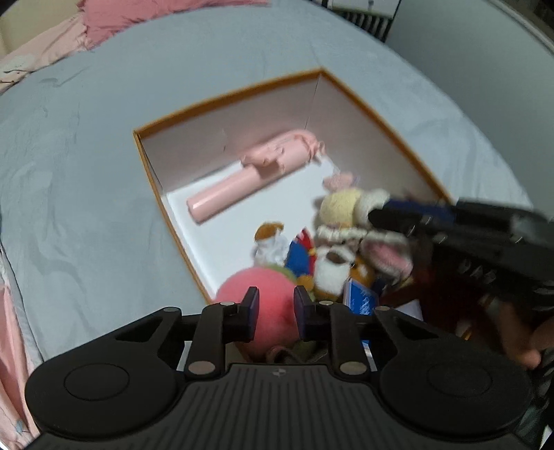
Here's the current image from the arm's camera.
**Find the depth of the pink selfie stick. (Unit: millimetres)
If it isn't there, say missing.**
281mm

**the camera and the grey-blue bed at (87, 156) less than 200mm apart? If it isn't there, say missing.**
No

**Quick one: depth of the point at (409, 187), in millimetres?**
229mm

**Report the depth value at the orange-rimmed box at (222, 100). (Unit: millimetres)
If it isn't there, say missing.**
228mm

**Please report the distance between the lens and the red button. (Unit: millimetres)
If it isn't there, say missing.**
missing

